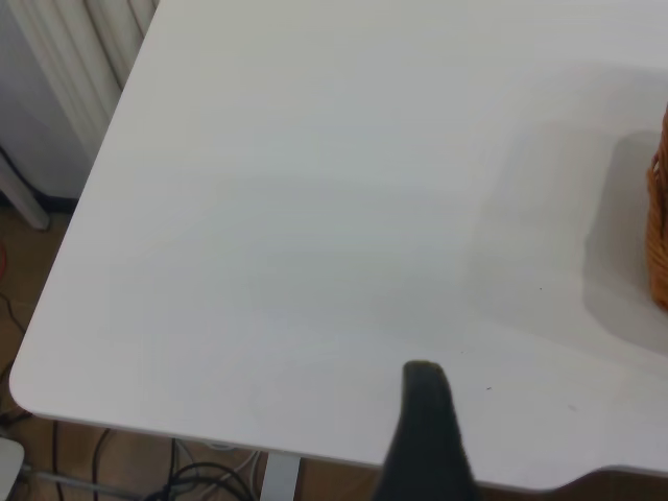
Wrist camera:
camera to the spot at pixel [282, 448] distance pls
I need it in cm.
45.9
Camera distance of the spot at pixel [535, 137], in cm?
62.3
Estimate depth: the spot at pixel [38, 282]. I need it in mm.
1577
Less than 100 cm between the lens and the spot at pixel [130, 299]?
Yes.
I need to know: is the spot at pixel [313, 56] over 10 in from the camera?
Yes.
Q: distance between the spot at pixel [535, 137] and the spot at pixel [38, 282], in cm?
134.3
